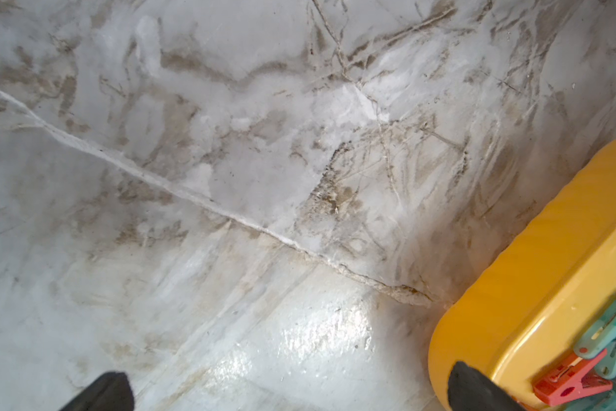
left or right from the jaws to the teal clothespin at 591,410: Right
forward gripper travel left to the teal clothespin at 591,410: 8 cm
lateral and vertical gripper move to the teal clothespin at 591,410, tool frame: Right 21 cm / down 14 cm
